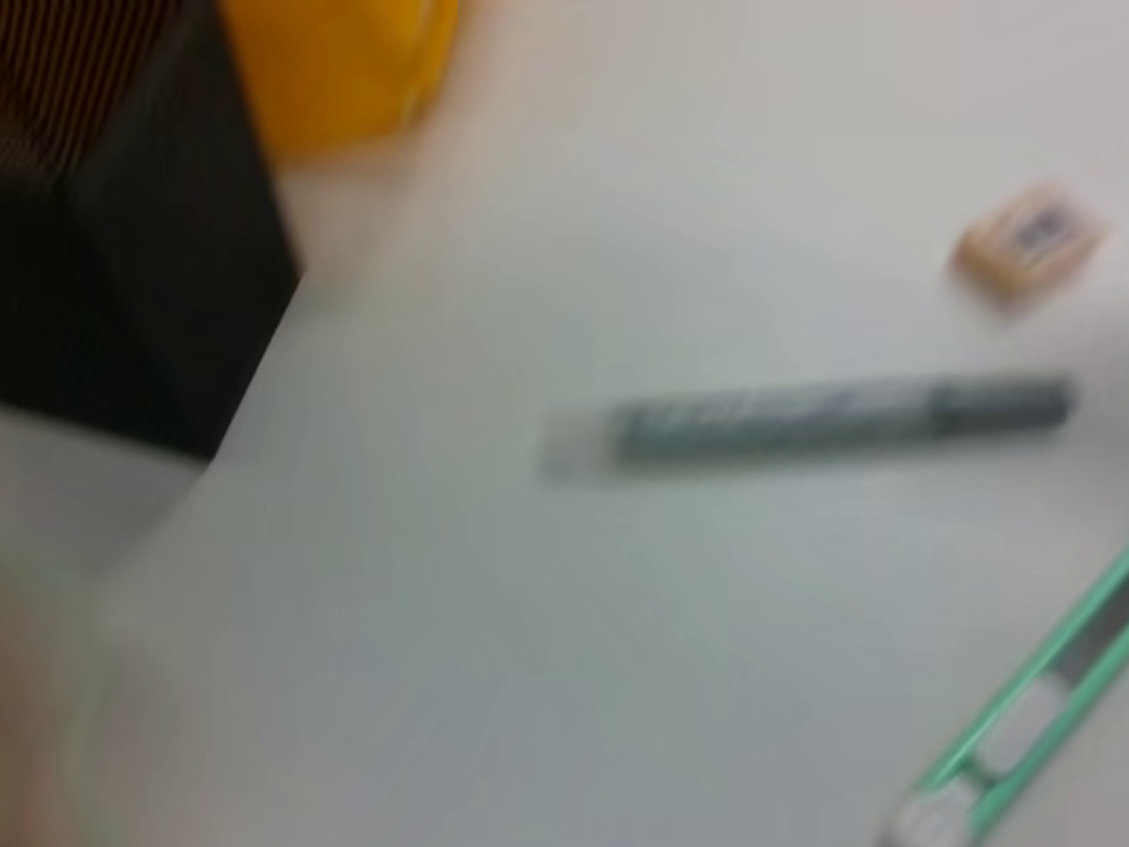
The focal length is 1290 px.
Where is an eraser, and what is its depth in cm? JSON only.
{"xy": [1038, 238], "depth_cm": 34.2}
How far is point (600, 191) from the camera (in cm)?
37.6
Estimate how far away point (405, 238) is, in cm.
37.3
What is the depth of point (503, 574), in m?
0.32
